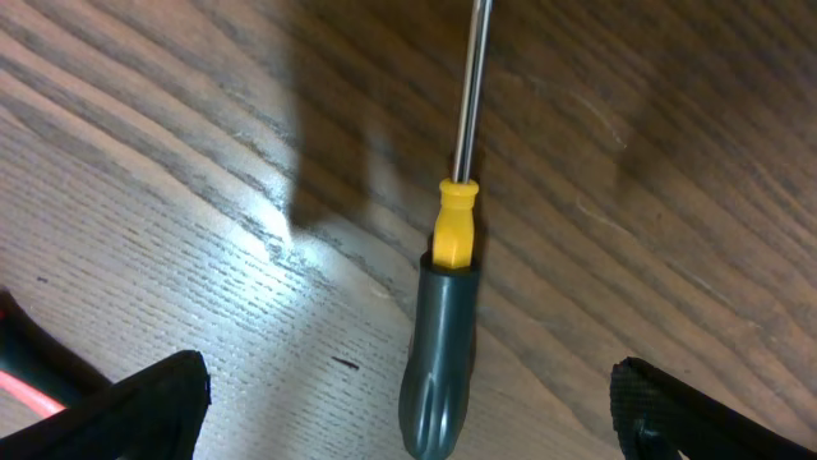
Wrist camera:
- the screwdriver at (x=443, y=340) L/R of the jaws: Right.
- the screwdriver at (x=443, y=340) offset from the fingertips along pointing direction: 1.2 in.
